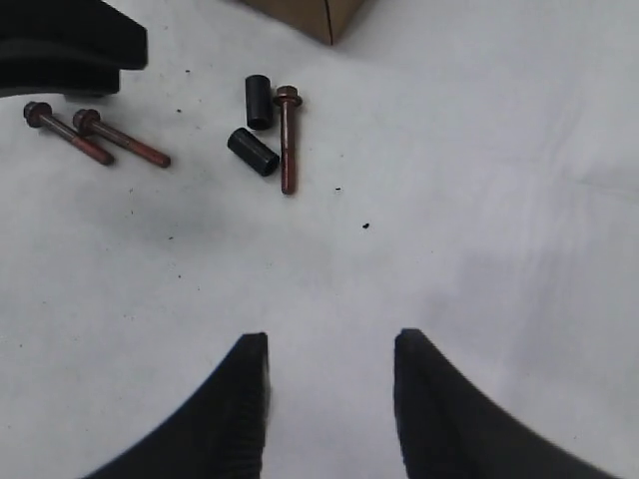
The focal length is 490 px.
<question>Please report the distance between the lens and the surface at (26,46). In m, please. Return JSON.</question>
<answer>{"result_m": 0.215}</answer>
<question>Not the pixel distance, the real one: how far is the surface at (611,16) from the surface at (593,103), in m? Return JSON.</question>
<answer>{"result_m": 0.070}</answer>
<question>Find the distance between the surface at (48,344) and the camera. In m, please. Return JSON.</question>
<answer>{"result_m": 0.327}</answer>
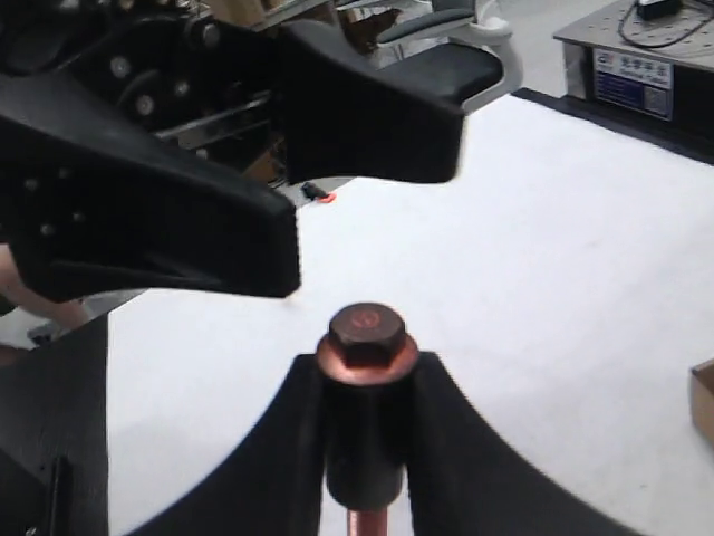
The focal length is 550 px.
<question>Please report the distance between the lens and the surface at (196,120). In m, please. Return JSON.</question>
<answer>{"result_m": 0.180}</answer>
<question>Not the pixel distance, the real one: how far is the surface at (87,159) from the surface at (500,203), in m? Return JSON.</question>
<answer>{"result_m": 0.515}</answer>
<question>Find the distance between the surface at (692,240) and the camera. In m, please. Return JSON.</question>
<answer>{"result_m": 0.461}</answer>
